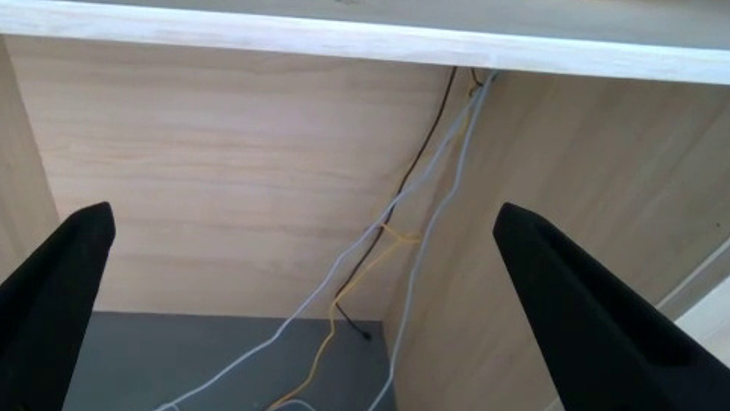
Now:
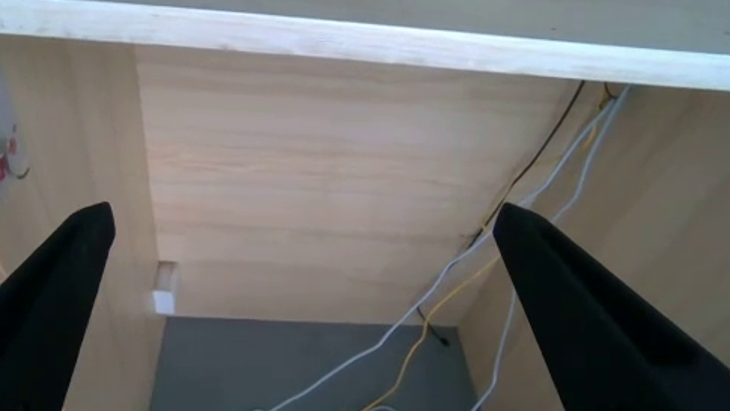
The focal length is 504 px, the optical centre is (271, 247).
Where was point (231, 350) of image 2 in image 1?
[148, 342]
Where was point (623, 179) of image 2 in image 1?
[491, 168]
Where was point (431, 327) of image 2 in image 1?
[348, 321]
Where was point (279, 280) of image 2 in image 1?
[193, 273]
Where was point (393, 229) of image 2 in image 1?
[296, 221]
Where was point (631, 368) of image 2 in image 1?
on the gripper
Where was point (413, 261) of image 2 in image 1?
[323, 254]
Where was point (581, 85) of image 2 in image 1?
[453, 72]
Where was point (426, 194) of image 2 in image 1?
[322, 186]
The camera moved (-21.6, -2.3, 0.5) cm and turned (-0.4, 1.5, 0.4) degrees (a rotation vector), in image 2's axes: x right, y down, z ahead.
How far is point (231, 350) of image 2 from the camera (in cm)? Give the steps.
Same point in image 1: (148, 342)
Lens distortion: small
With the camera's turn undone = (148, 342) rotated by (0.4, -1.5, -0.4) degrees = (135, 340)
Parallax in x = 135 − 231 = -96 px
Pixels from centre = 135 − 271 = -136 px
Depth = (focal length × move right − pixels from centre × move ahead) / parallax = (504 × (-21.6) − (-136) × 0.5) / (-96) = (-10886.4 − (-68)) / (-96) = -10818.4 / (-96) = 112.7 cm
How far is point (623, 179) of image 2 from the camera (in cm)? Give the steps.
Same point in image 1: (491, 168)
Lens distortion: small
With the camera's turn undone = (491, 168) rotated by (0.4, -1.5, -0.4) degrees = (475, 164)
Parallax in x = 475 − 623 = -148 px
Pixels from centre = 475 − 271 = 204 px
Depth = (focal length × move right − pixels from centre × move ahead) / parallax = (504 × (-21.6) − 204 × 0.5) / (-148) = (-10886.4 − 102) / (-148) = -10988.4 / (-148) = 74.2 cm
